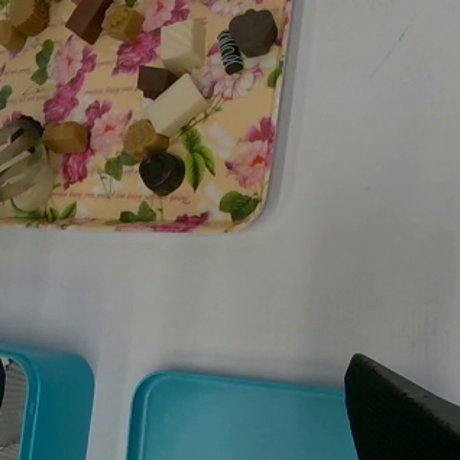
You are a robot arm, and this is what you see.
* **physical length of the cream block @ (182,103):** 34 mm.
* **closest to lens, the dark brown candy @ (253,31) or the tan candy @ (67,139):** The dark brown candy.
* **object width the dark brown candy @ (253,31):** 25 mm.
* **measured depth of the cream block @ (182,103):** 347 mm.
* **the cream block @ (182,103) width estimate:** 23 mm.
